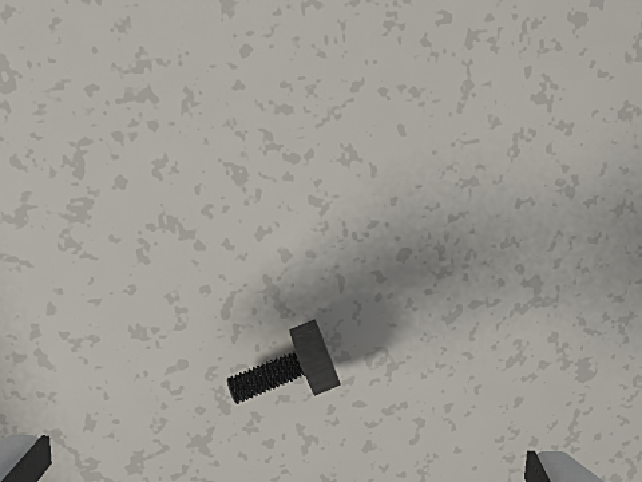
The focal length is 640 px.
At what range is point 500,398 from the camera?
0.20 m

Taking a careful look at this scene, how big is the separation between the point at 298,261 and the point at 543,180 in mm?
74

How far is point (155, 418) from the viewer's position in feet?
0.60

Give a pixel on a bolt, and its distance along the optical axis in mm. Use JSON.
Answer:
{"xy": [290, 367], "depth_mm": 171}

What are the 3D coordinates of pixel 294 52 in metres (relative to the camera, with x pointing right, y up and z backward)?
(-0.007, 0.048, -0.162)

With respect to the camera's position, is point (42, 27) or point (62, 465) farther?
point (62, 465)

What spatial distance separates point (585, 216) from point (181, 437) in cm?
13.4

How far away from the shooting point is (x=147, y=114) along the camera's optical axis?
0.16 m

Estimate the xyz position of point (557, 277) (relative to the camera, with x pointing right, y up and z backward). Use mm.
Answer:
(71, -11, -189)

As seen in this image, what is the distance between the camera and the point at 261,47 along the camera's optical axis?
0.526ft

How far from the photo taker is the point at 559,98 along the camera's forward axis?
174mm

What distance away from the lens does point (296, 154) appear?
0.17 meters

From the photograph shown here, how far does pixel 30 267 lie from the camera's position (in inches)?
6.55

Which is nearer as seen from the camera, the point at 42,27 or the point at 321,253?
the point at 42,27

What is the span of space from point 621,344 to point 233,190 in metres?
0.13

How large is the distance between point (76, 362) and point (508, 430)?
0.430 ft

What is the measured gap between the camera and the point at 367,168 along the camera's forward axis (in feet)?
0.56
